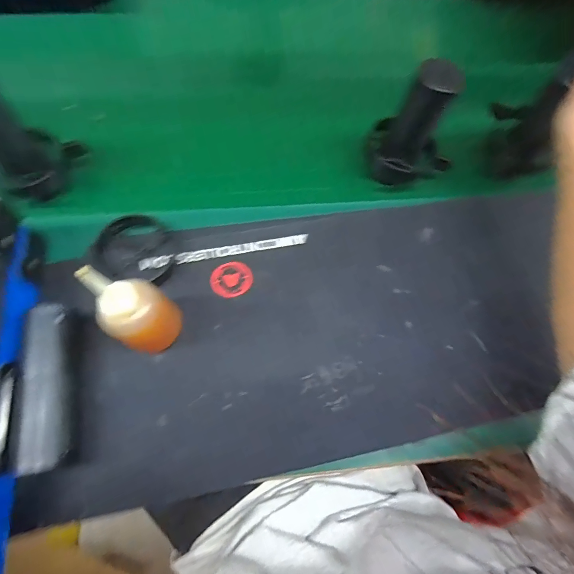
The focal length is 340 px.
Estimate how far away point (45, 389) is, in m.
0.341
